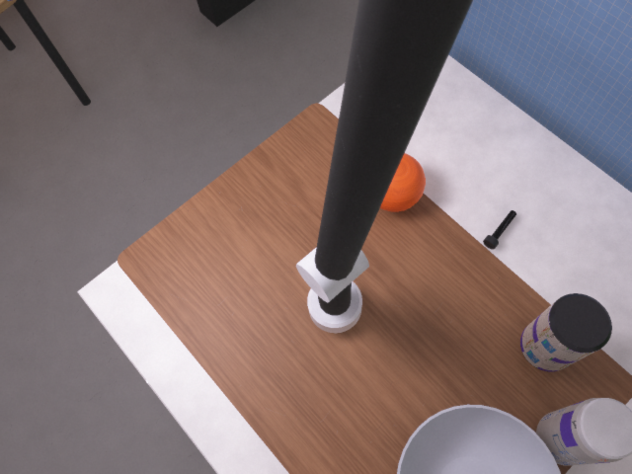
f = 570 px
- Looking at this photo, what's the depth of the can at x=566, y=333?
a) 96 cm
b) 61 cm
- b
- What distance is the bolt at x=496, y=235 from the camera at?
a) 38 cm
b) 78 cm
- b
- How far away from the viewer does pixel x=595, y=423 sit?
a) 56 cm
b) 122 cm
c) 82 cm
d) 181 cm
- a
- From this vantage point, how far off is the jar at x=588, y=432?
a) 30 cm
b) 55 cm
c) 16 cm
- b
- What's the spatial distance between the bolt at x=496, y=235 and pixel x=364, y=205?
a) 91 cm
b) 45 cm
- b
